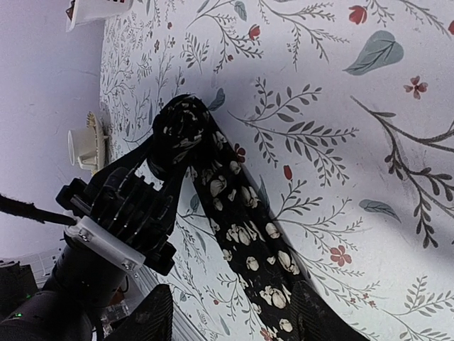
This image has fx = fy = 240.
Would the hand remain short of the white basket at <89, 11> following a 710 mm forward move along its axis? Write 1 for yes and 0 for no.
0
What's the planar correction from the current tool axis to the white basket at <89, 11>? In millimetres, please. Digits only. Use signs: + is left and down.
(226, -195)
